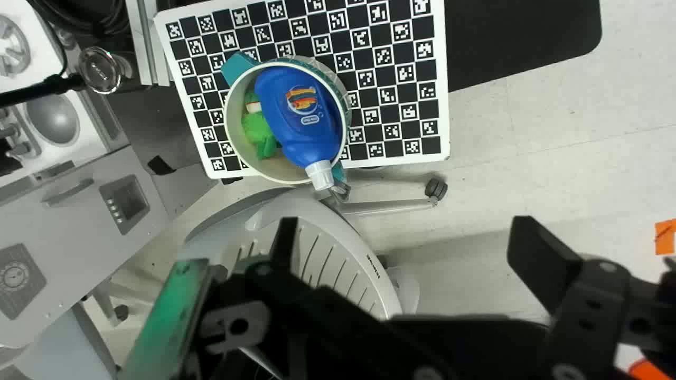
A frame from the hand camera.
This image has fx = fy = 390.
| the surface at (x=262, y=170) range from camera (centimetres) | 42.1 |
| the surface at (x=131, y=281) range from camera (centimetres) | 186.9 |
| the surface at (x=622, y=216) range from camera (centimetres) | 120.8 |
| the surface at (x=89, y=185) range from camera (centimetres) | 92.1 |
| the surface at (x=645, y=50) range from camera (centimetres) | 101.0 |
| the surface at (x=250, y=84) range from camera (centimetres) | 39.5 |
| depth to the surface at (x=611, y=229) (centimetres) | 123.2 |
